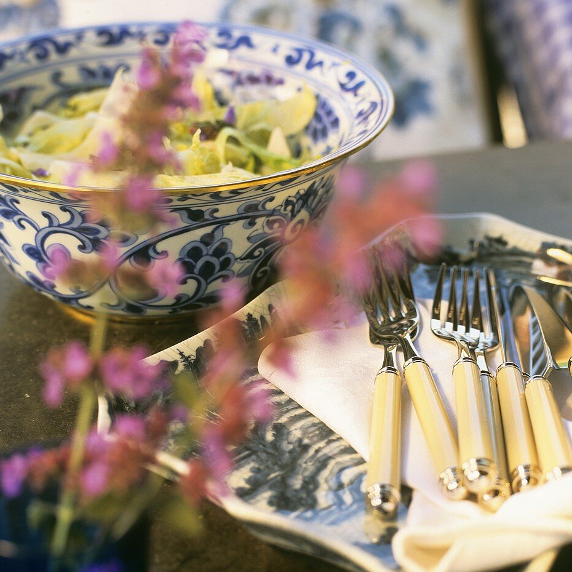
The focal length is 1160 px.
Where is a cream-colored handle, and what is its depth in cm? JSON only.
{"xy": [472, 428], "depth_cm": 63.1}
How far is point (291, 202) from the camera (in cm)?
76.4
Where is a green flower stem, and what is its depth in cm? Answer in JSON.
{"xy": [78, 441], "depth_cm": 50.2}
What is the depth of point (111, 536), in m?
0.494
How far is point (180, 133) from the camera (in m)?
0.903
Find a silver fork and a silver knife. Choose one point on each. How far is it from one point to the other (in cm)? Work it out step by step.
Silver fork: pixel (383, 425), depth ~ 65.2 cm
Silver knife: pixel (541, 390), depth ~ 67.5 cm
Offset in the image plane ~ 9.5 cm
Depth offset = 67.5 - 65.2 = 2.3 cm
Total distance = sqrt(offset in the image plane**2 + depth offset**2) = sqrt(9.5**2 + 2.3**2) = 9.8 cm
